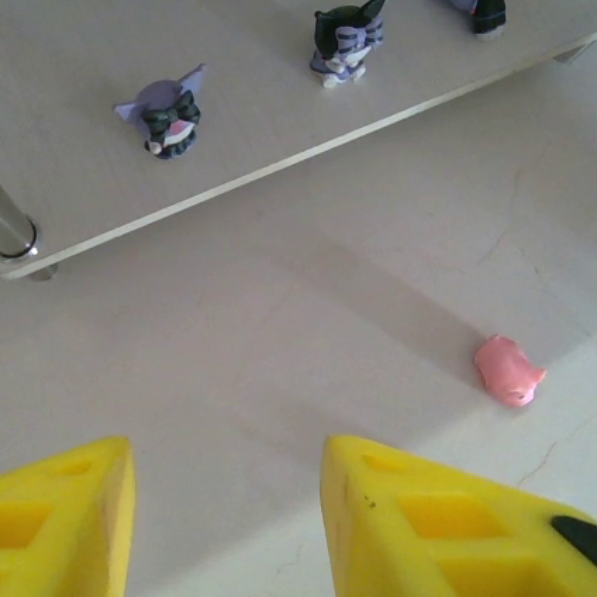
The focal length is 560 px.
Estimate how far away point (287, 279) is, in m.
0.395
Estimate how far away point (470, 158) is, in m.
0.431
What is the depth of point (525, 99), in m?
0.449
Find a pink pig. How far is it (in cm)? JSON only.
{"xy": [510, 378], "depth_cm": 36.2}
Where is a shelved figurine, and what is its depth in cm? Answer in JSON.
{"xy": [348, 30], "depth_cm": 31.6}
